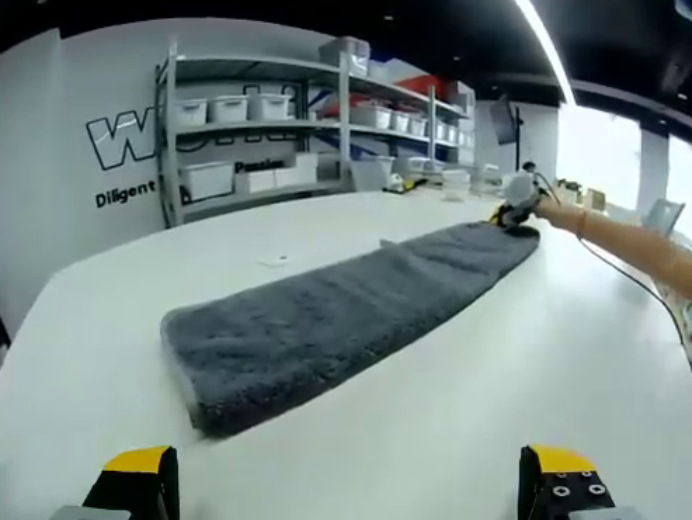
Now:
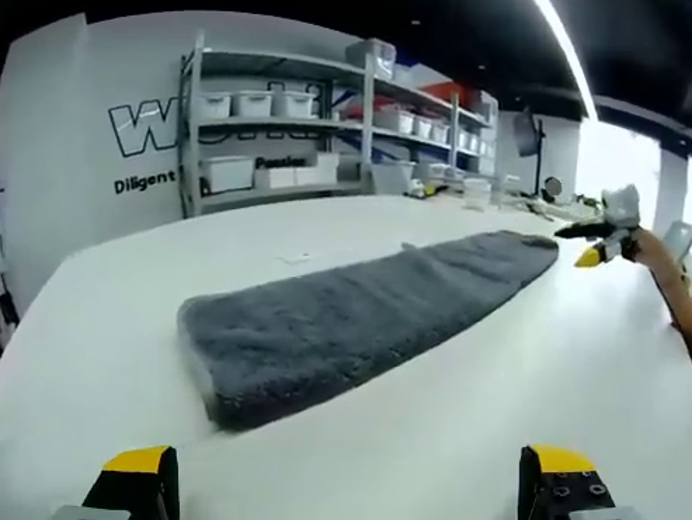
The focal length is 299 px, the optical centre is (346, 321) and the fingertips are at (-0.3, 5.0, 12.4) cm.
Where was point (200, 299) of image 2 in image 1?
[181, 311]
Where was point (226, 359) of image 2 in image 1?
[207, 368]
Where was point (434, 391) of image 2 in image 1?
[412, 387]
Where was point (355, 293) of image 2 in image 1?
[332, 293]
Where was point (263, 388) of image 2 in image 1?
[242, 395]
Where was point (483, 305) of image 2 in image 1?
[461, 298]
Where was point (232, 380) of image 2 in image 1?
[212, 388]
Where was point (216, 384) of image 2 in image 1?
[198, 393]
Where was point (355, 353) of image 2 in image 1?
[332, 354]
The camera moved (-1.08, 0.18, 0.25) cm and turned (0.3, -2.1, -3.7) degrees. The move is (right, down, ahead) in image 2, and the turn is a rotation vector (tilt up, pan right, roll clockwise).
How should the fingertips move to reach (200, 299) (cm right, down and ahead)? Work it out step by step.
In image 1: (181, 311)
Lens distortion: too large to triangulate
Estimated depth ≈ 27.2 cm
Right of the camera ≈ -14.6 cm
Down from the camera ≈ -2.2 cm
From the fingertips = (right, down, depth) − fingertips = (-14.6, -2.2, 27.2) − (-0.3, 5.0, 12.4) = (-14.3, -7.2, 14.8) cm
Is that point where the fingertips would close? no
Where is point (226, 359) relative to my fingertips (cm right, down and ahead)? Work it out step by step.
In image 1: (207, 368)
Lens distortion: too large to triangulate
Estimated depth ≈ 19.9 cm
Right of the camera ≈ -8.5 cm
Down from the camera ≈ 2.6 cm
From the fingertips = (right, down, depth) − fingertips = (-8.5, 2.6, 19.9) − (-0.3, 5.0, 12.4) = (-8.2, -2.4, 7.5) cm
Is that point where the fingertips would close? no
